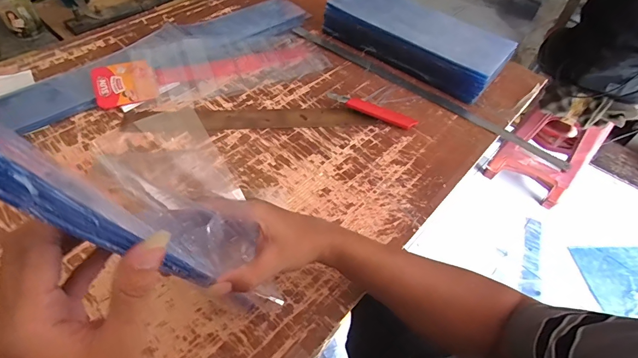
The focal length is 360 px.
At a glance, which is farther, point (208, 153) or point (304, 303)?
point (208, 153)

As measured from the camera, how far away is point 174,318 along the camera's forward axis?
0.436 m

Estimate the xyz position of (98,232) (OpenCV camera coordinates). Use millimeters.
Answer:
(-110, 26, 183)

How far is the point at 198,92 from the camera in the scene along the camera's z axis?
0.673m

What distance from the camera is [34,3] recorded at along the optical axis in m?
0.859

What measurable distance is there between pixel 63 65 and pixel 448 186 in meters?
0.750

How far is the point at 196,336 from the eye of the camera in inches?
16.87

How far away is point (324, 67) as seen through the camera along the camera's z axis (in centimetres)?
74.9

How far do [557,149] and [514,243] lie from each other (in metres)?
0.595

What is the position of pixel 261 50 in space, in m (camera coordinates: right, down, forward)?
(-0.122, -0.276, 0.760)

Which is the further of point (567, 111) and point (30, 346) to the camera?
point (567, 111)

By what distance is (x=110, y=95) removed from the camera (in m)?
0.626

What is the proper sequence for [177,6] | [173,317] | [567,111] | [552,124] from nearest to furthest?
[173,317] < [177,6] < [567,111] < [552,124]

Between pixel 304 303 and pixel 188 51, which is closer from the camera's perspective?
pixel 304 303

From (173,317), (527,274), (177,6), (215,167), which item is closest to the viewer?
(173,317)

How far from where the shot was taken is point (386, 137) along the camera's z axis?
25.26 inches

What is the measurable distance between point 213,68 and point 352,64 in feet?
0.930

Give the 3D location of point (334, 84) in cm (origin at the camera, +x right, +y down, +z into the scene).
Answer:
(3.2, -19.3, 72.6)

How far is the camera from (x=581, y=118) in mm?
1265

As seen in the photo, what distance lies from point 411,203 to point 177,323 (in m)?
0.357

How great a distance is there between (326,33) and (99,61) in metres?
0.475

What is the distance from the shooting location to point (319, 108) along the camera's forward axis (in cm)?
66.5

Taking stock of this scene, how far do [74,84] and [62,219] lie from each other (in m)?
0.638
